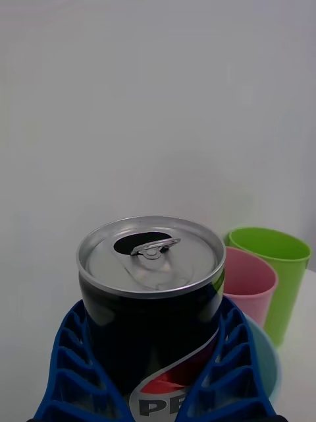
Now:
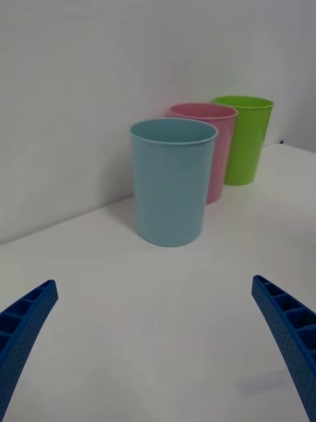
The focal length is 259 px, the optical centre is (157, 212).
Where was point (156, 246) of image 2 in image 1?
out of view
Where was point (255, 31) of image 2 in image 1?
[272, 158]
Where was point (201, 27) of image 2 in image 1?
[217, 159]
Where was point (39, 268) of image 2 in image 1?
out of view
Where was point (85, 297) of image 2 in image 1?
out of view
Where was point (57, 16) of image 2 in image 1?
[11, 162]
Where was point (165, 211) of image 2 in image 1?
out of view
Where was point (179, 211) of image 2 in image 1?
out of view
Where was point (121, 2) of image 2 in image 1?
[117, 138]
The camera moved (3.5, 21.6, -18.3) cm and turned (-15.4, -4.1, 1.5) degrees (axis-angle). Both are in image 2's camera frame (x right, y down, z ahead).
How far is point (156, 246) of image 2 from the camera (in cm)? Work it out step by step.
Match in image 1: out of view, so can't triangulate
Depth by eye: about 54.4 cm
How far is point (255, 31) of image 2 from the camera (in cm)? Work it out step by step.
Match in image 1: (272, 158)
Lens distortion: small
Without the rotation = (272, 158) rotated by (15.4, 4.1, -1.5) degrees = (306, 71)
Disparity in x = 306 - 255 = 51 px
Pixels from centre = 306 - 157 = 149 px
Depth = (focal length * move right - pixels from centre * move ahead) / disparity = (259 * 3.5 - 149 * (-18.3)) / 51 = (906.5 - (-2726.7)) / 51 = 3633.2 / 51 = 71.2 cm
